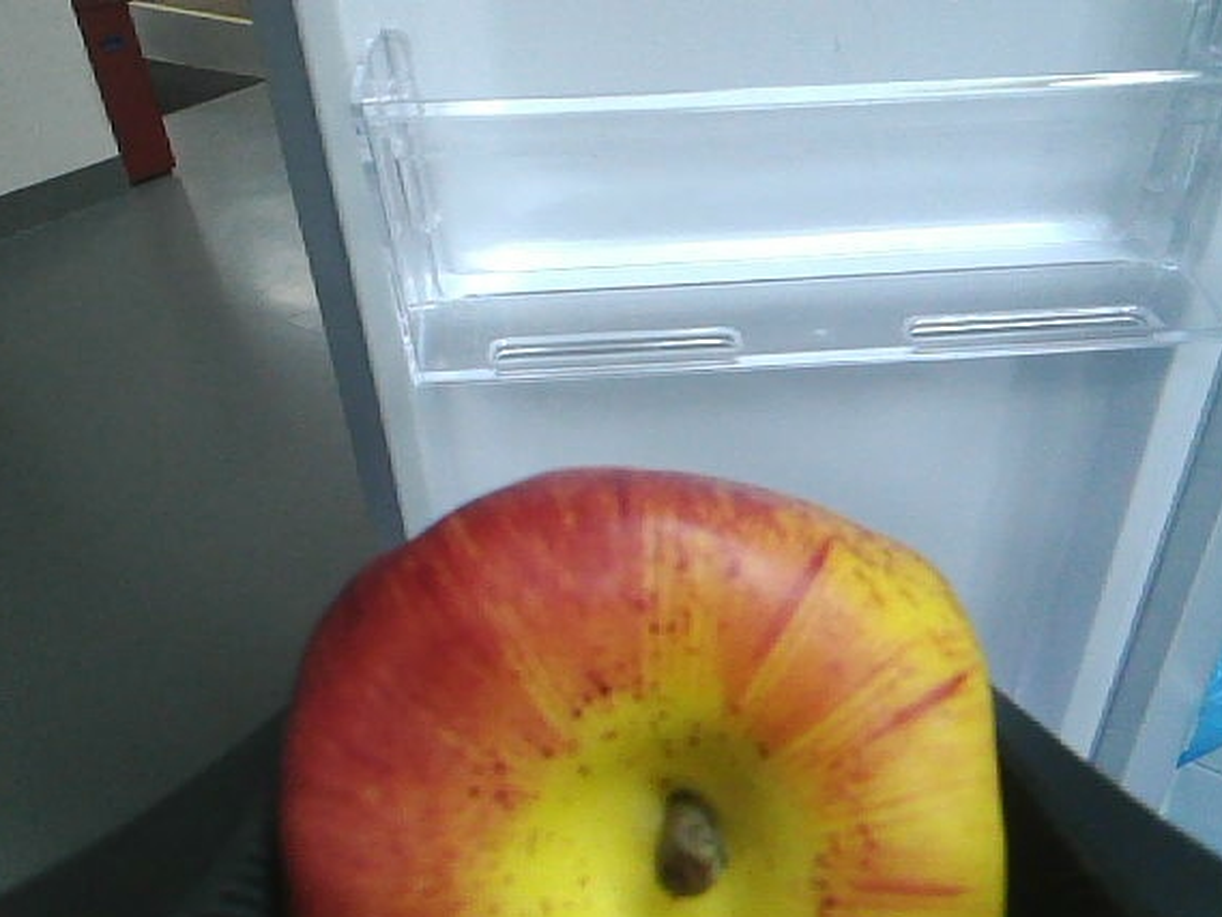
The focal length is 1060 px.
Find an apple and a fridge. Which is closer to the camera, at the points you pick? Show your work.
Apple: at (638, 752), depth ≈ 8.4 cm
Fridge: at (978, 278), depth ≈ 39.9 cm
Compare the depths: 8.4 < 39.9
Closer to the camera: apple
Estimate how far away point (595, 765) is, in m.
0.084
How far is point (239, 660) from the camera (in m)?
1.482
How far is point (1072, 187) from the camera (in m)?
0.410
